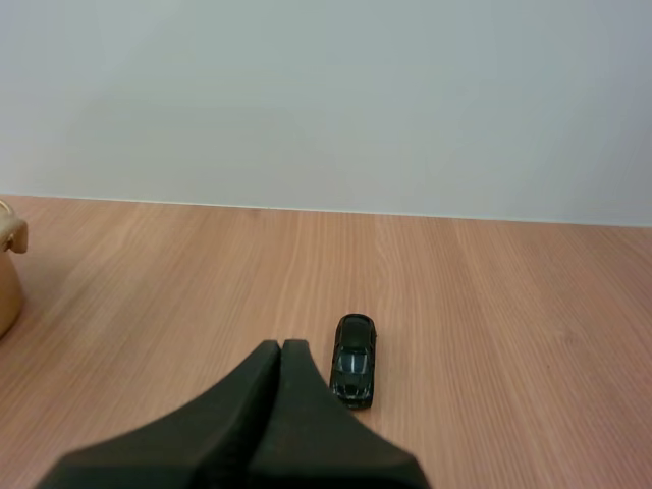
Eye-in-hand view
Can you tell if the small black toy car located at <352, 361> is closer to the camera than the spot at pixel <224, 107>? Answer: yes
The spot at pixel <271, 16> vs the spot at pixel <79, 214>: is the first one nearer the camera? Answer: yes
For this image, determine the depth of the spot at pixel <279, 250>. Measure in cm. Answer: 37.1 centimeters
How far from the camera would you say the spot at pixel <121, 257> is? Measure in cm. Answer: 35.9 centimeters
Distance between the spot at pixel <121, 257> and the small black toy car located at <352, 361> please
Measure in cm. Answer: 24.1 centimeters
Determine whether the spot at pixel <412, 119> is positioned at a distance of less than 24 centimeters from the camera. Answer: no
